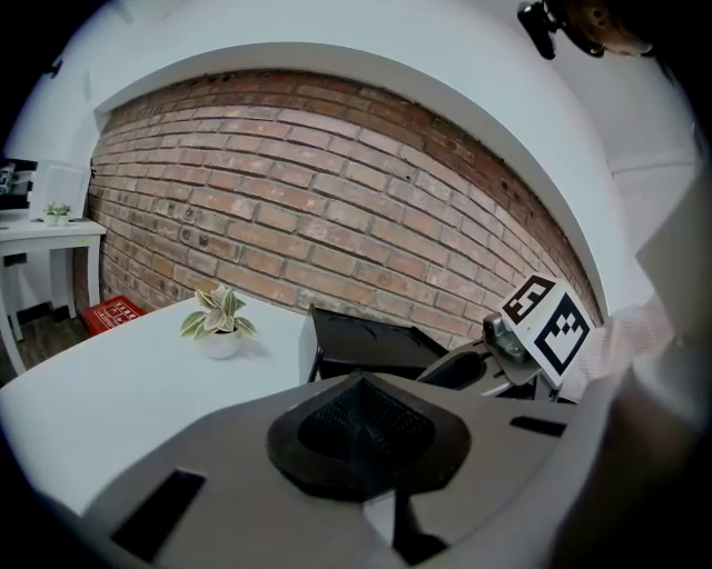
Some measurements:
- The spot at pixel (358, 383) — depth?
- ~9.4 cm
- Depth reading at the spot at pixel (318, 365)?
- ~16.2 cm
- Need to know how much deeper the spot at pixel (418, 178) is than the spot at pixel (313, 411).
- ~33.7 cm
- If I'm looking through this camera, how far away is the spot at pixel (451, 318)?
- ~47.9 cm
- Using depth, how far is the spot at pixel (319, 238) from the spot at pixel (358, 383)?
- ~36.4 cm
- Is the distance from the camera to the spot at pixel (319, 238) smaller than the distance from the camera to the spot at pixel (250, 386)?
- no
